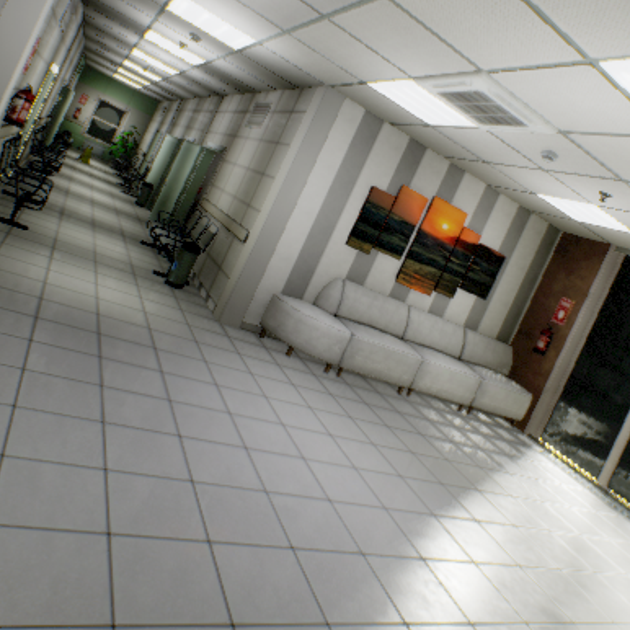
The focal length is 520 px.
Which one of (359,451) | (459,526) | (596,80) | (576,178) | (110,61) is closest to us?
(596,80)

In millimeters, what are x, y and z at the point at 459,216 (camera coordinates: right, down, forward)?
(2203, -1517, 7621)

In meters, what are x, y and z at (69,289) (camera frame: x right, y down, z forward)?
(-2.47, -0.31, 5.58)

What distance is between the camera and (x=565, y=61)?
2959mm

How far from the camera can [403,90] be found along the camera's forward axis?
16.5ft

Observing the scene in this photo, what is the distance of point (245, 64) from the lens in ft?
23.6

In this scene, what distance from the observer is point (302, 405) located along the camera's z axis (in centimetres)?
534

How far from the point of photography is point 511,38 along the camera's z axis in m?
2.99

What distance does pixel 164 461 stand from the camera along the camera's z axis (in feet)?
11.3

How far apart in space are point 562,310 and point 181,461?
688cm

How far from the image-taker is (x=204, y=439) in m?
3.90

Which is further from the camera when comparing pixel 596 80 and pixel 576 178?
pixel 576 178

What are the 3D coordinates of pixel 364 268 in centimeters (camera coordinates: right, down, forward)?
(73, -70, 739)

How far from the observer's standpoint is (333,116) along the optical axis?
6406 millimetres

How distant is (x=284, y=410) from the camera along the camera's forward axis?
16.5 ft

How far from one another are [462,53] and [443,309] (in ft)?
16.7

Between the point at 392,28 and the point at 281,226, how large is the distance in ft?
10.9

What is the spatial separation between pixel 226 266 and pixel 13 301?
299cm

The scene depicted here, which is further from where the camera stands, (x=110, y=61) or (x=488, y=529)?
(x=110, y=61)

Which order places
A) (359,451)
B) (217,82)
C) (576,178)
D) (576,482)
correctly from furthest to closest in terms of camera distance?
1. (217,82)
2. (576,482)
3. (576,178)
4. (359,451)

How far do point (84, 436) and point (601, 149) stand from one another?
14.4ft

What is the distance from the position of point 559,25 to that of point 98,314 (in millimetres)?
4620

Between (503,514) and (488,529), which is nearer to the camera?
(488,529)
